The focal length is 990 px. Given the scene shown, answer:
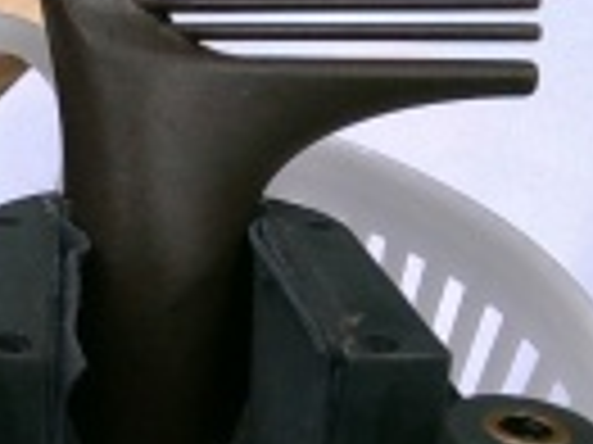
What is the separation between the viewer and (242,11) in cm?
10.2

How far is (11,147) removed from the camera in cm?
28.6

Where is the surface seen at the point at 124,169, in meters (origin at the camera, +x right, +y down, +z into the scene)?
(-0.017, -0.005, 0.097)

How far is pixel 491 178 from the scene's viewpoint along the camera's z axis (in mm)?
287

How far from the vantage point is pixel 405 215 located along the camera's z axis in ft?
0.47

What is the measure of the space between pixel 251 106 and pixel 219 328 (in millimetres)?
23

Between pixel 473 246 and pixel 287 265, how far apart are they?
2.10 inches

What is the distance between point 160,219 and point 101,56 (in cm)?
1.7

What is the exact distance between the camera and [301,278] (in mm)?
93

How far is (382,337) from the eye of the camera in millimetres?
84

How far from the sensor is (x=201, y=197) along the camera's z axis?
3.87 inches

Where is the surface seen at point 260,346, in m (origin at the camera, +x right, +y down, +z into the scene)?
(-0.004, 0.012, 0.098)

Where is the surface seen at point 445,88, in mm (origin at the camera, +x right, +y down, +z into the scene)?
(14, -13, 103)

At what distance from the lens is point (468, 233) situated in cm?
14.3

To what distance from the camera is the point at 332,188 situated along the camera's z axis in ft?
0.47
